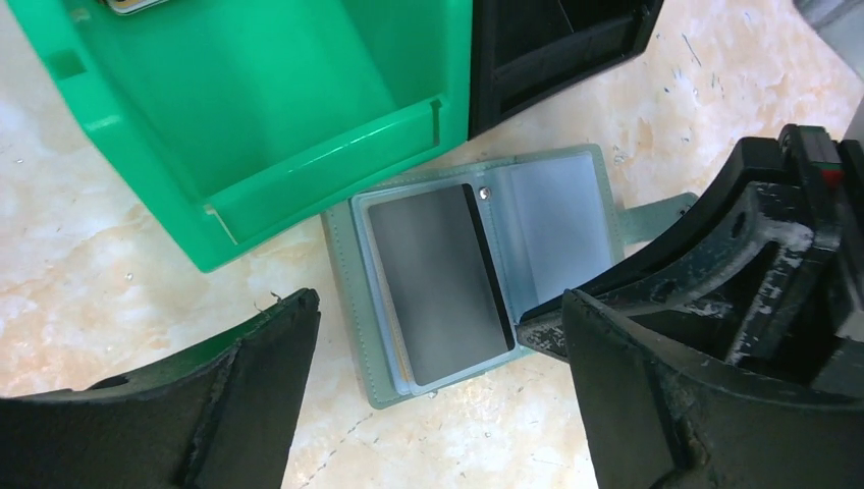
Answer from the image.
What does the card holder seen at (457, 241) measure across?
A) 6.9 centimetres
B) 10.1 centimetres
B) 10.1 centimetres
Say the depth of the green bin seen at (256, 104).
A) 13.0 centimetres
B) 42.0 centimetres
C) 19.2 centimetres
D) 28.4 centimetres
C) 19.2 centimetres
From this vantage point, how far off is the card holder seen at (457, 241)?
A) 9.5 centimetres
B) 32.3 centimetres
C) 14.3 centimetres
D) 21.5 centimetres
D) 21.5 centimetres
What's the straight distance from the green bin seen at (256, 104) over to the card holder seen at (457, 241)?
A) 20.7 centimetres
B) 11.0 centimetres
B) 11.0 centimetres
